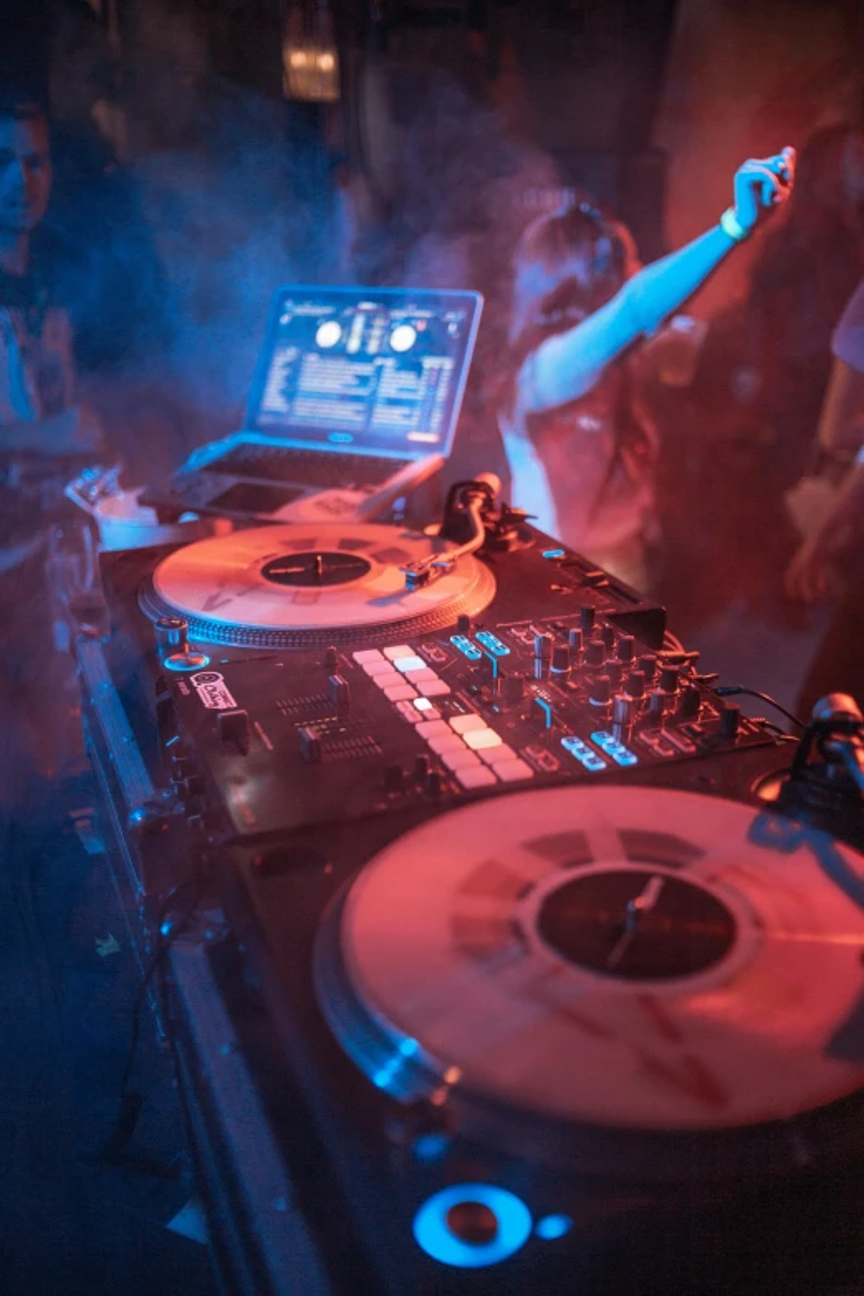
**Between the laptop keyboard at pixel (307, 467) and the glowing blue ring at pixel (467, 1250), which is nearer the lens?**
The glowing blue ring.

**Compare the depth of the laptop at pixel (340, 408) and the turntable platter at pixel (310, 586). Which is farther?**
The laptop.

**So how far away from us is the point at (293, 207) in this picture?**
1.99 m.

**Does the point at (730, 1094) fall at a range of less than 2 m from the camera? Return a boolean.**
True

